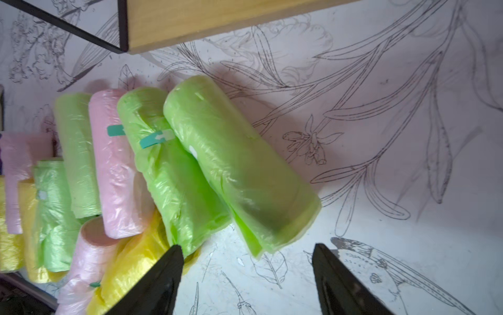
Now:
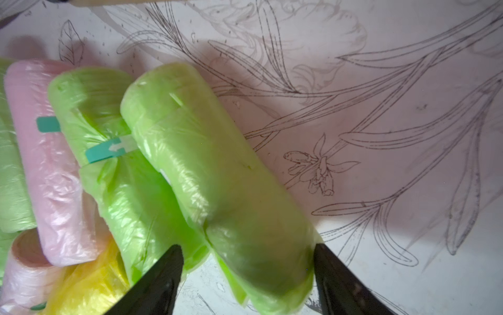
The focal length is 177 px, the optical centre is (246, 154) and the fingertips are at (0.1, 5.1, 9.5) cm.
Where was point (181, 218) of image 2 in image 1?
[204, 185]
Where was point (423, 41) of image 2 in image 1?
[375, 35]
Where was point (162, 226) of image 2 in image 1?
[191, 193]
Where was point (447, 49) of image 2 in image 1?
[394, 37]
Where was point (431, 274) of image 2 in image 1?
[424, 225]
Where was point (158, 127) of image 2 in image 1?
[188, 115]
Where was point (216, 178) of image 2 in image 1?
[228, 144]
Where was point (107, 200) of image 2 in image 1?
[154, 173]
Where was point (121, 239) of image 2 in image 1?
[162, 204]
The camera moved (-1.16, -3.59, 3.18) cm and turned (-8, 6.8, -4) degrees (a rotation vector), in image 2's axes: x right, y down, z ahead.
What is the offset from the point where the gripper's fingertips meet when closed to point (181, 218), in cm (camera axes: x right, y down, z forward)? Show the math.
Match in image 1: (204, 185)
Lens distortion: small
Without the rotation = (204, 185) rotated by (8, -6.8, 4) degrees = (181, 157)
Shift in y = 157 − 218 = -61 px
Pixels from centre = 157 − 154 = 3 px
Depth = (focal length × move down − pixels from centre × move ahead) ÷ shift = (177 × (-3.59) − 3 × 3.18) ÷ (-61) = (-635.43 − 9.54) ÷ (-61) = -644.97 ÷ (-61) = 10.6 cm
Right of the camera ≈ -3.9 cm
Down from the camera ≈ 3.6 cm
Offset = (right, down, depth) − fingertips = (-3.9, 3.6, 10.6) − (0.1, 5.1, 9.5) = (-4.0, -1.5, 1.1) cm
Between the fingers? no
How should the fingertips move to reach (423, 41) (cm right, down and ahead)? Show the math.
Match in image 1: (375, 35)
Lens distortion: small
Without the rotation = (375, 35) rotated by (8, -6.8, 4) degrees = (365, 17)
Shift in x = 365 − 423 = -58 px
Pixels from centre = 365 − 246 = 119 px
Depth = (focal length × move right − pixels from centre × move ahead) ÷ shift = (177 × (-1.16) − 119 × 3.18) ÷ (-58) = (-205.32 − 378.42) ÷ (-58) = -583.74 ÷ (-58) = 10.1 cm
Right of the camera ≈ 10.1 cm
Down from the camera ≈ -6.0 cm
Offset = (right, down, depth) − fingertips = (10.1, -6.0, 10.1) − (0.1, 5.1, 9.5) = (10.0, -11.1, 0.6) cm
Between the fingers? no
